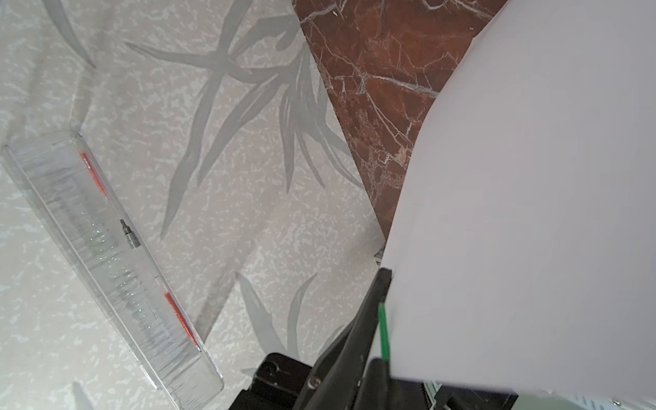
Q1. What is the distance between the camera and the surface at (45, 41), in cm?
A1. It's about 48.2 centimetres away.

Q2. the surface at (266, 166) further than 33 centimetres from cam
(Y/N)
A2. Y

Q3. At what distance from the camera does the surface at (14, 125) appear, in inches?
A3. The depth is 19.1 inches.

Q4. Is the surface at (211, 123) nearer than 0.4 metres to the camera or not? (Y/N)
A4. N

